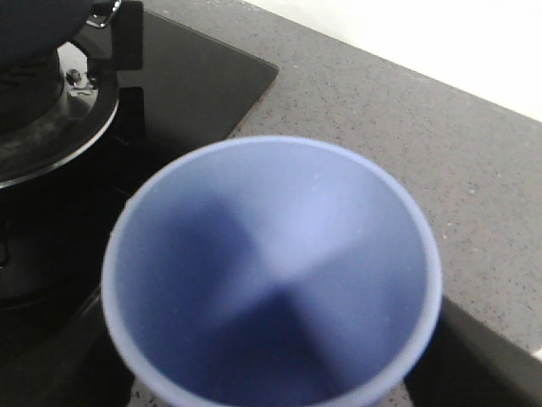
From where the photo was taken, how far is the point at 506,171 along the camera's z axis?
0.346 m

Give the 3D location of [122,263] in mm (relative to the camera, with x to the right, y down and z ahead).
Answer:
(-35, 16, 96)

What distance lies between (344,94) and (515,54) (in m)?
0.166

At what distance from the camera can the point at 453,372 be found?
0.256ft

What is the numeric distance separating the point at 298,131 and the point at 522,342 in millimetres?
199

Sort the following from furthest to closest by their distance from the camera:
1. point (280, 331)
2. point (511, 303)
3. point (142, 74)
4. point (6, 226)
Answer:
1. point (142, 74)
2. point (511, 303)
3. point (6, 226)
4. point (280, 331)

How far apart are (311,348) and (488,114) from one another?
333 millimetres

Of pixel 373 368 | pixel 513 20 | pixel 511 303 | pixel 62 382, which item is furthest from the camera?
pixel 513 20

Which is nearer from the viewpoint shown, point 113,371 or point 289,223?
point 113,371

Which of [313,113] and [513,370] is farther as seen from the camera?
[313,113]

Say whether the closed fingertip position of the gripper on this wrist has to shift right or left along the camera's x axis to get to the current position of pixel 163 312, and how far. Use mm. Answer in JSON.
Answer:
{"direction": "left", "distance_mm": 31}

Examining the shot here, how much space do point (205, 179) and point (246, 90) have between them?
0.229 meters

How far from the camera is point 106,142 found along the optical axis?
262 mm

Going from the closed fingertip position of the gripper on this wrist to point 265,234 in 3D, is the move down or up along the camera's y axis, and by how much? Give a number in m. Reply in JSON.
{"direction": "up", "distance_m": 0.019}

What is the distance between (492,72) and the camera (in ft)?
1.321

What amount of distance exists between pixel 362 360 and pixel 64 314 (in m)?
0.137

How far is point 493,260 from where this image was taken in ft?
0.905

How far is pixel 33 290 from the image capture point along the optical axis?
19.3 centimetres

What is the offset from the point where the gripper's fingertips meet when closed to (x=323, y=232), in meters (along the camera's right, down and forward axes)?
(0.015, -0.019, 0.017)

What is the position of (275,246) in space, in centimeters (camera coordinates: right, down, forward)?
(0.0, 1.8, 14.1)

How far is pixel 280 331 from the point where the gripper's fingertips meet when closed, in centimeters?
5.2

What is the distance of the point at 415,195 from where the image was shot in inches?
11.89

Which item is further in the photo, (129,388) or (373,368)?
(373,368)

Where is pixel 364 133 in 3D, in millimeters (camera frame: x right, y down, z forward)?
(73, -50, 337)

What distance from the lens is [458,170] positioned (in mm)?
332

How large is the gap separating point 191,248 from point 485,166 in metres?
0.300

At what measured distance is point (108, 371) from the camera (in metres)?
0.082
